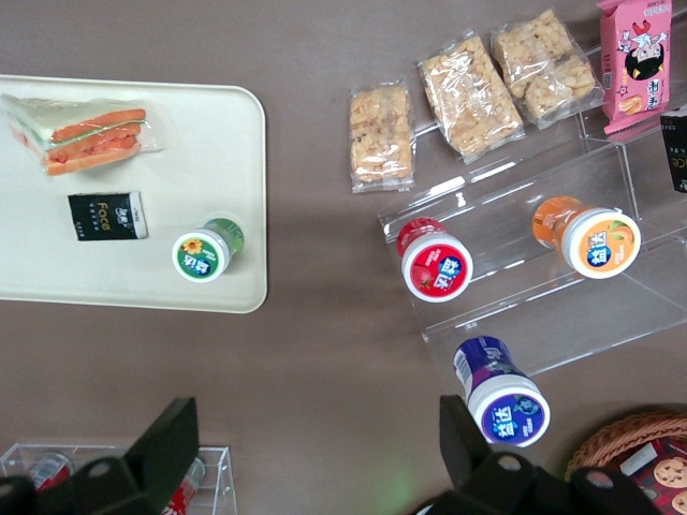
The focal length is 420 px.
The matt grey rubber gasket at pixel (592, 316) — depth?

Not in the image.

At which pixel can you see any tray, and how far away, in mm?

(194, 140), 464 mm

how far away is the point at (384, 46) from the camera in this shot

Around 431 mm.

